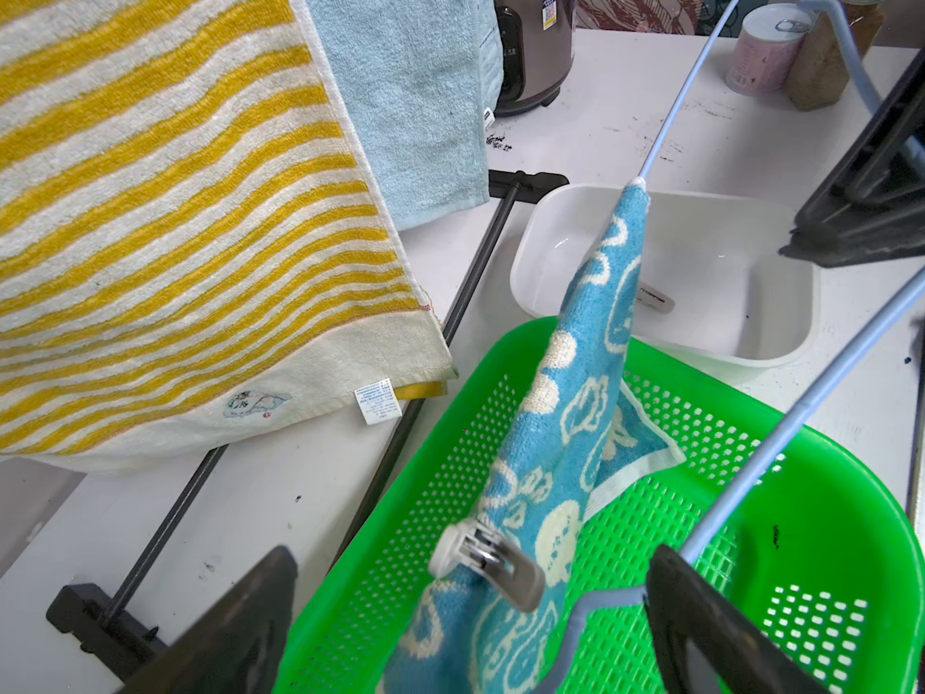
teleop check: sideways distance from claw to the teal towel at pixel [414, 56]? Use a full sentence.
Answer:
The arm's lateral step to align the jaws with the teal towel at pixel [414, 56] is 4.4cm to the left.
teleop check: sideways distance from claw to the green basket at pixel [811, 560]? Use a full sentence.
Answer:
The arm's lateral step to align the jaws with the green basket is 21.8cm to the right.
If the hand keeps moving straight where it points, how far until the fingertips are level with the green basket? Use a full sentence.
Answer:
Only counting the approach direction, the green basket is forward of the fingertip plane by 9.9cm.
Determine if the end effector, advanced 19cm along its pointing direction, would still be short of the teal towel at pixel [414, 56].
Answer:
yes
